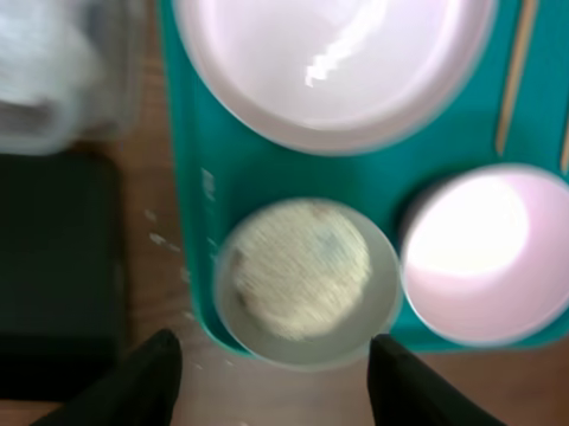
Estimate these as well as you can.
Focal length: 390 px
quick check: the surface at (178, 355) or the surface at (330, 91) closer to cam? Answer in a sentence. Comparing the surface at (178, 355) and the surface at (330, 91), the smaller distance from the camera belongs to the surface at (178, 355).
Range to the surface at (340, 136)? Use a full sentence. The camera's distance to the surface at (340, 136) comes out to 0.262 m.
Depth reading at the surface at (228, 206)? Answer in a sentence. The z-distance from the camera to the surface at (228, 206) is 0.281 m.
